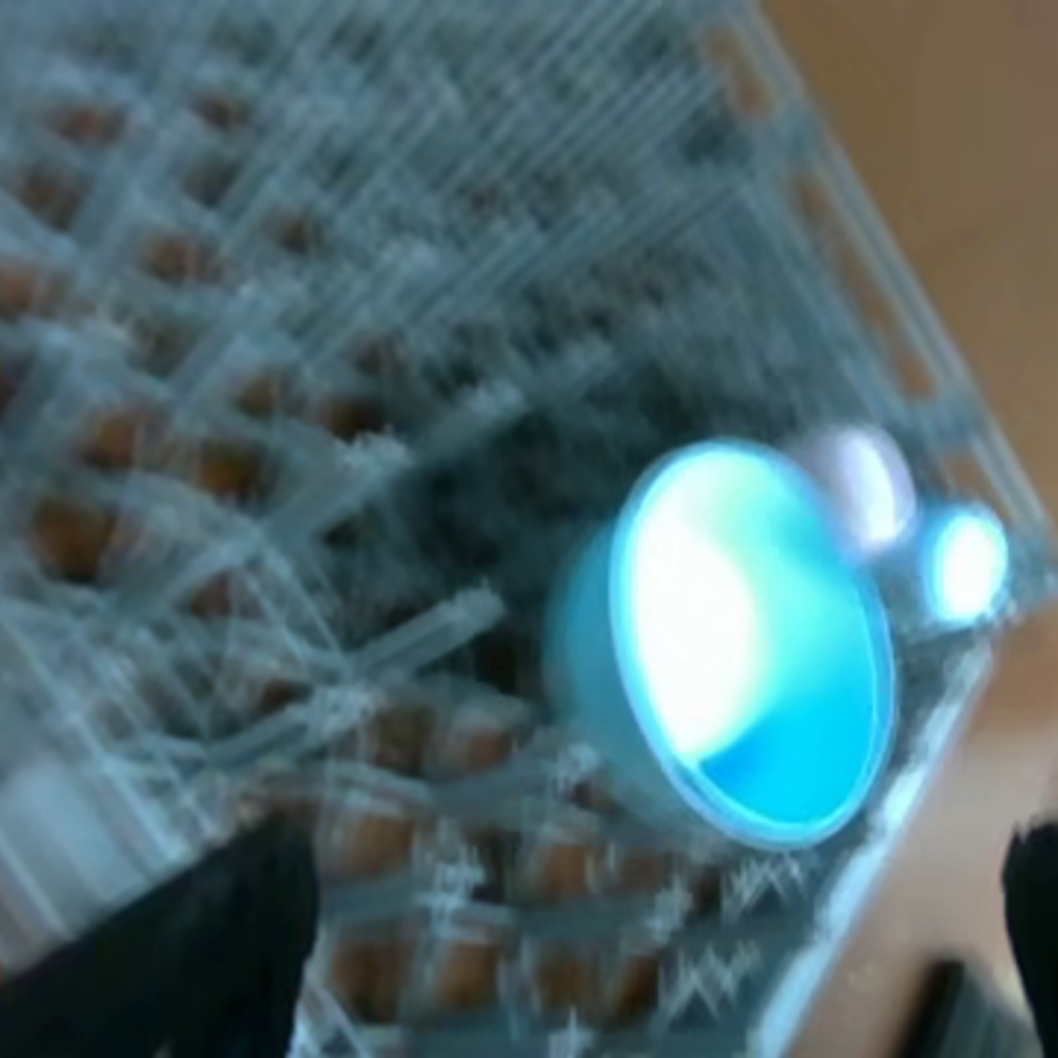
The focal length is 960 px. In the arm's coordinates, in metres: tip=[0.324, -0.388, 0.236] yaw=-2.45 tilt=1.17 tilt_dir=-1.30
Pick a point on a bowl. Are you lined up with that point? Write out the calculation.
Bowl: pixel (721, 648)
Where the gripper would land if it went straight down: (34, 1000)
Error right in the image ≈ 0.155 m
Error up in the image ≈ 0.117 m
Image right, in the arm's axes = (cos(yaw), sin(yaw)) = (cos(-2.45), sin(-2.45)) = (-0.770, -0.638)
Image up, in the arm's axes = (-sin(yaw), cos(yaw)) = (0.638, -0.770)
Move = error right · image right + error up · image up = 0.155 · (-0.770, -0.638) + 0.117 · (0.638, -0.770) = (-0.045, -0.189) m
New position = tip + move = (0.324, -0.388) + (-0.045, -0.189) = (0.279, -0.577) m
Length of the move = √((-0.045)² + (-0.189)²) = 0.194 m
Lined up (within 0.02 m)? 0.194 ≥ 0.02, so no
